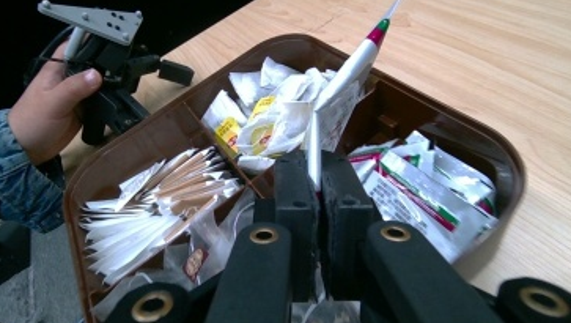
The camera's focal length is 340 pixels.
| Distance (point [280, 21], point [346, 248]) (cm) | 44.7 |
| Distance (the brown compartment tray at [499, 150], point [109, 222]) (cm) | 26.5 |
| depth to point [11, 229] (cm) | 137.3 |
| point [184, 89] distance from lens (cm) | 43.5 |
